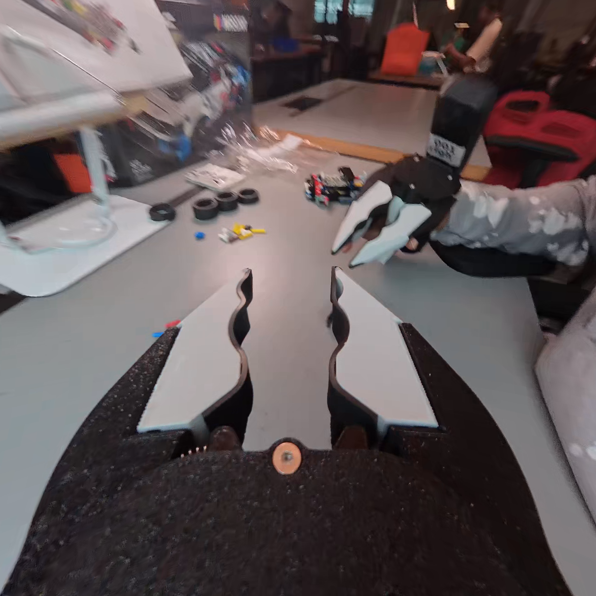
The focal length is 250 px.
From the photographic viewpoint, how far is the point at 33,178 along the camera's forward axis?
1.51m

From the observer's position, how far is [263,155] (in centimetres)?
57.8

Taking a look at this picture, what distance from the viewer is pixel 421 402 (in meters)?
0.07

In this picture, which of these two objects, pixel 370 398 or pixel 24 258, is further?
pixel 24 258

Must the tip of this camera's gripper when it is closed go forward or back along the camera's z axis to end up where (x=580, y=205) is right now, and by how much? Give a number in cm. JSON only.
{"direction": "forward", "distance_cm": 17.8}

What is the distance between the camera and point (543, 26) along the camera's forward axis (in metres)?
3.67

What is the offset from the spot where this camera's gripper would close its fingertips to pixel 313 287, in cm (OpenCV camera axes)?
(2.0, 0.0, 18.3)

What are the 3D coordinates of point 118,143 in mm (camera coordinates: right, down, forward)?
(-320, -274, 445)

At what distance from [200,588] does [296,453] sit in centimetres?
2.4

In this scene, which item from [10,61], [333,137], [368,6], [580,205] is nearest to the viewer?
[10,61]

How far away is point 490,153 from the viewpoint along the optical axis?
32.58 inches

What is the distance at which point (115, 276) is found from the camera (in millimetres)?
331

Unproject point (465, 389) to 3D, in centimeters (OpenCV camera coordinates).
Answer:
(4.7, 2.6, 7.0)

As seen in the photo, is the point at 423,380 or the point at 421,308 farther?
the point at 421,308

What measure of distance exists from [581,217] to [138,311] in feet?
1.89

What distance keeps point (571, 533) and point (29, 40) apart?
2.090ft

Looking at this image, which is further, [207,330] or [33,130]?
[33,130]

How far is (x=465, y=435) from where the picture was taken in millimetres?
60

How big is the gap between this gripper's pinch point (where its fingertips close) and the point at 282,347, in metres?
0.14

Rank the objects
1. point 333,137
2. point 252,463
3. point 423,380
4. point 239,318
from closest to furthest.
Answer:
point 252,463 < point 423,380 < point 239,318 < point 333,137

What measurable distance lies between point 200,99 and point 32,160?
1689mm

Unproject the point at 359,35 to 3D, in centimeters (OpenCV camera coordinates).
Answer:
(96.5, -408.9, 389.6)

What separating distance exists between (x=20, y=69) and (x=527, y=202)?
600 millimetres

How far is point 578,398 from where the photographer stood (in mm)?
209

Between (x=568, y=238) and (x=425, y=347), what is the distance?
0.42m

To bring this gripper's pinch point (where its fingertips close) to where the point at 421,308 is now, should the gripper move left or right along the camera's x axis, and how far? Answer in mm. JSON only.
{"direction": "right", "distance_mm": 158}

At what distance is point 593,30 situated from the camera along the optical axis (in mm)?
3440
